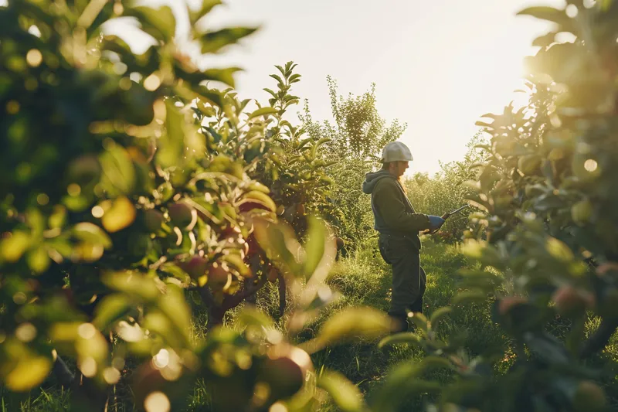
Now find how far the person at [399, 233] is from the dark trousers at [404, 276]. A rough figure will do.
0.4m.
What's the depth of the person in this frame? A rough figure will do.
4.5m.
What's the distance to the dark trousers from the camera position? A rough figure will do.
4.5m.
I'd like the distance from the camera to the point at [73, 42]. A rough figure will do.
1.5m.
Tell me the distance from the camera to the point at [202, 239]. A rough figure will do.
1.9m.
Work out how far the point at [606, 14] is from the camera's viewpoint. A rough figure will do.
1.6m.
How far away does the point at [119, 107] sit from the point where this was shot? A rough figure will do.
1.4m.
